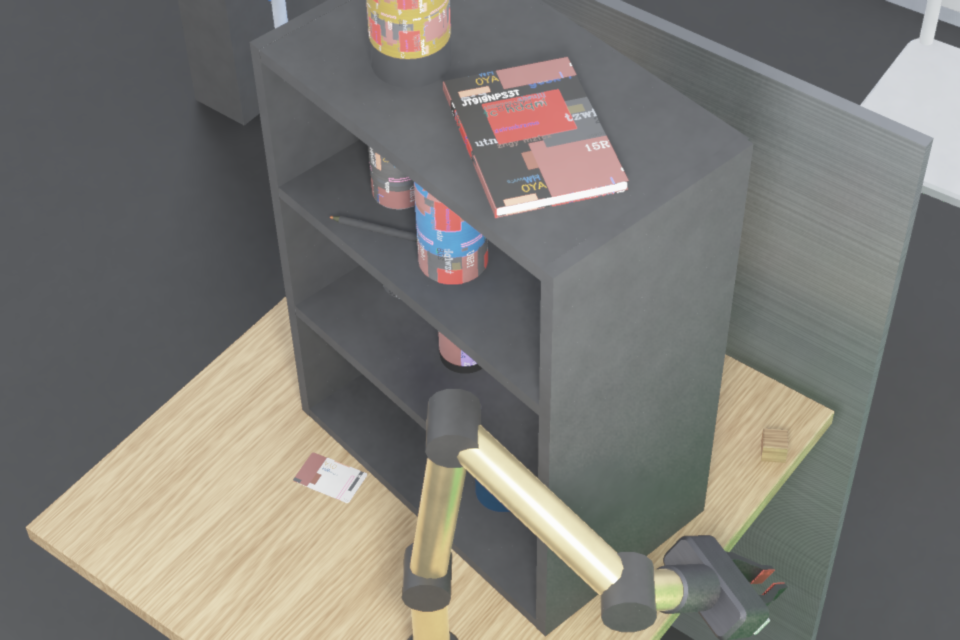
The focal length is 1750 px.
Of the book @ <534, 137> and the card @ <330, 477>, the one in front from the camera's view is the book.
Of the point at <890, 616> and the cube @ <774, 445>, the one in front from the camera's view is the cube @ <774, 445>.
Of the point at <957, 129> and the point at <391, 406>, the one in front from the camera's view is the point at <391, 406>.
